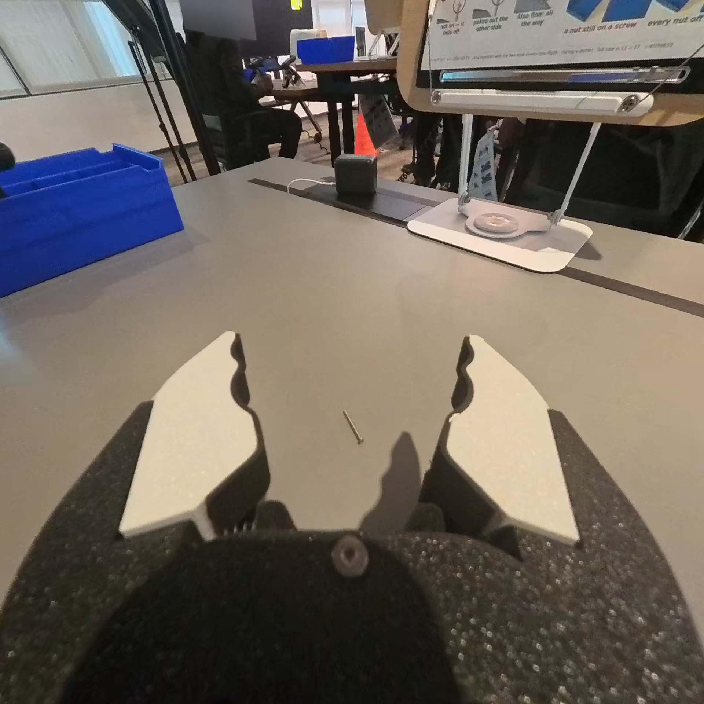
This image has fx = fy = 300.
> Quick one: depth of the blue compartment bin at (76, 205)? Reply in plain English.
I'd estimate 387 millimetres.
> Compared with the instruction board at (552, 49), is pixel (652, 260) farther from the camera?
Yes
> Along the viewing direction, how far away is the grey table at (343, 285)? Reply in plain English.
Depth: 365 millimetres.
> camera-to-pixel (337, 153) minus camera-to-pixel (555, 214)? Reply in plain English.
Roughly 2079 millimetres farther from the camera.
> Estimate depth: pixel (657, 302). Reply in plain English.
Estimated at 312 millimetres.
